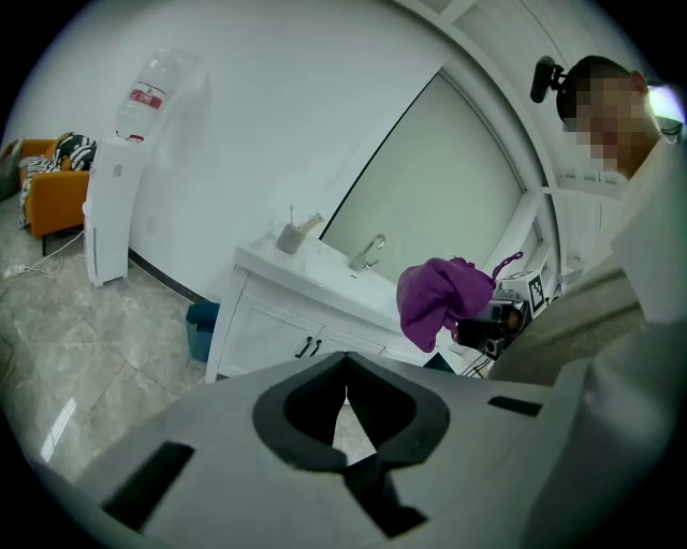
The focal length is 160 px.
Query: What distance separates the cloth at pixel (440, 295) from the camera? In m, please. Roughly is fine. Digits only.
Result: 0.19
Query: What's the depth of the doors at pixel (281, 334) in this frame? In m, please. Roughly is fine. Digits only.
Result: 0.53
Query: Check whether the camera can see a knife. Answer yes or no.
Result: no
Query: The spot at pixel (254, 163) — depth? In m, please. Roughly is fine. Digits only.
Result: 0.72
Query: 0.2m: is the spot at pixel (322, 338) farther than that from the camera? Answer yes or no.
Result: yes
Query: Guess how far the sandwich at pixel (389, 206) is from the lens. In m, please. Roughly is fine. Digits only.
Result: no sandwich in this image
